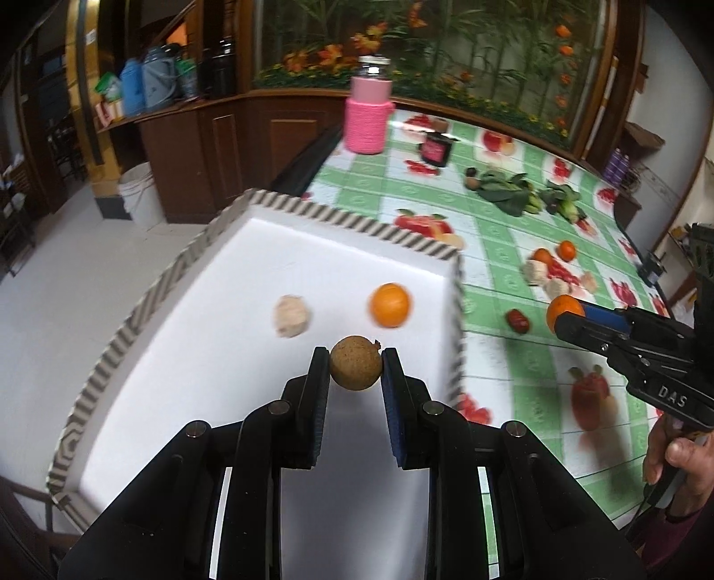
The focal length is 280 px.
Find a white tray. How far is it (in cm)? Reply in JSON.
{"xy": [199, 349], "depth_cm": 17.7}
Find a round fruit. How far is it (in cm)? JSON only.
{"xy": [390, 303], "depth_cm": 20.2}
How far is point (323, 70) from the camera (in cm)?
95.9
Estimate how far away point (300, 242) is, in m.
0.267
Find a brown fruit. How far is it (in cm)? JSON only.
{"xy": [516, 319], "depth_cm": 23.1}
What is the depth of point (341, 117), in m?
1.113
